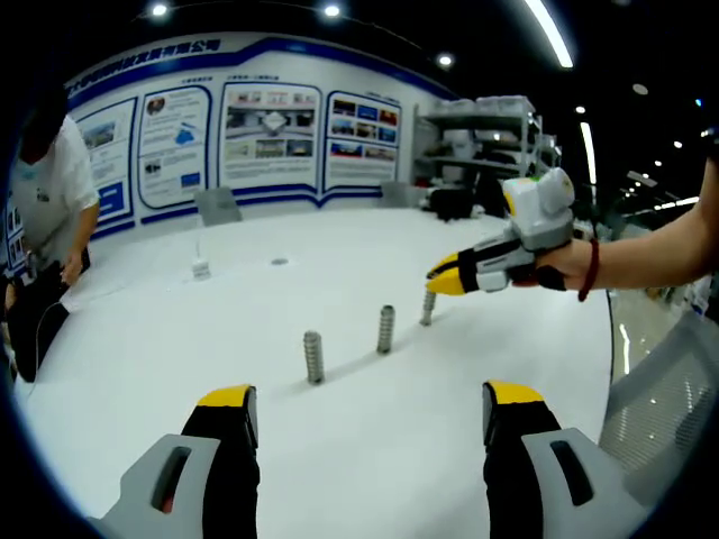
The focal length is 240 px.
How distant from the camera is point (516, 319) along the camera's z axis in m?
0.321

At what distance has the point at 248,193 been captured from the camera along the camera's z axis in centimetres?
186.4

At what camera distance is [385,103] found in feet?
7.262

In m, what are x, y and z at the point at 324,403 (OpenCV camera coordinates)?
(-0.037, 0.115, 0.188)

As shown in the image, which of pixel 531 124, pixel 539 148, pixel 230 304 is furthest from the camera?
pixel 539 148

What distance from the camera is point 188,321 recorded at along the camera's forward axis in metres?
0.270

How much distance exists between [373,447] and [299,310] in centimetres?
22.0

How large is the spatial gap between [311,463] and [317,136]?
241.1 centimetres

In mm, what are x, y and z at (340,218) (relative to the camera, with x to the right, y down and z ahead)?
(-104, -242, 995)

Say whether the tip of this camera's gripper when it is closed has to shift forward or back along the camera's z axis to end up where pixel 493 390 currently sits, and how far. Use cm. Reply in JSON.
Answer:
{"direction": "back", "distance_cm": 2.7}

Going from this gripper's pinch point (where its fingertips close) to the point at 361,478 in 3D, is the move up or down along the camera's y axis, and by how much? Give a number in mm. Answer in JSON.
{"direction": "down", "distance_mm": 87}

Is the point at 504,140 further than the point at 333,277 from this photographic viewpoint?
Yes

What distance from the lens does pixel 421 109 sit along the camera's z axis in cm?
249.9

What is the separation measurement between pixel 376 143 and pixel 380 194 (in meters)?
0.617

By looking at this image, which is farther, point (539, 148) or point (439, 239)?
point (539, 148)

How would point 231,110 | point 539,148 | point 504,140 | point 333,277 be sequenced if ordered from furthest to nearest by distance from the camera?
1. point 504,140
2. point 539,148
3. point 231,110
4. point 333,277

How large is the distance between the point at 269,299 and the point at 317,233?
0.427m

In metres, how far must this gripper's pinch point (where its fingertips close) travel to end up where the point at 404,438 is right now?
0.089

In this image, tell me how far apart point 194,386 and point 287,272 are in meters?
0.296

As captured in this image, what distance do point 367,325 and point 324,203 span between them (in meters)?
2.220

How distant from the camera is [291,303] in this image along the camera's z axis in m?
0.343

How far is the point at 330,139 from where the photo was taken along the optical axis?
2.082 metres

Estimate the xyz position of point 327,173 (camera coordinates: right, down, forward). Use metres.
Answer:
(-0.379, -1.019, 2.219)

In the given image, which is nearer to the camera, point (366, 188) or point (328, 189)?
point (328, 189)

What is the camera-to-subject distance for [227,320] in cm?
28.7

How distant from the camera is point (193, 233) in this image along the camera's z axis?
2.431ft

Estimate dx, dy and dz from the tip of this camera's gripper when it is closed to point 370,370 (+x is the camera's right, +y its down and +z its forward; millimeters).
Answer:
(2, 39, 116)
